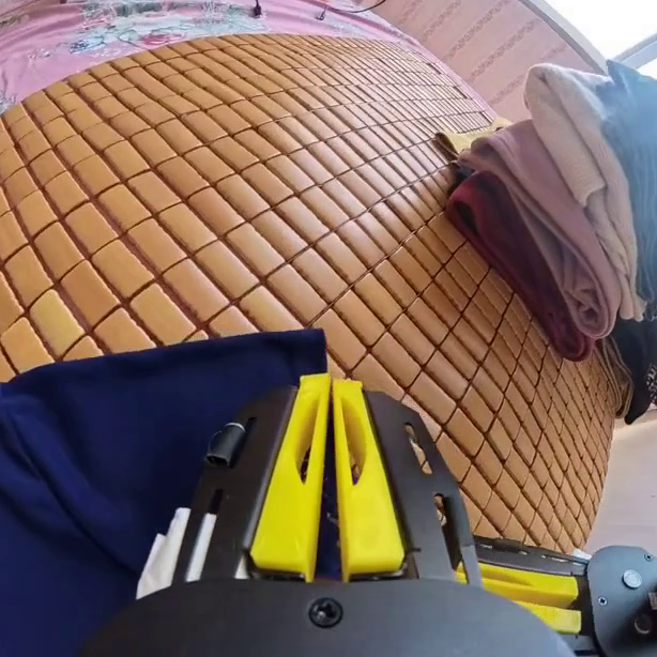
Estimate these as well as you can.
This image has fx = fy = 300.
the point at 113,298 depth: 132 millimetres
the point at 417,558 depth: 51 millimetres
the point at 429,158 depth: 298 millimetres
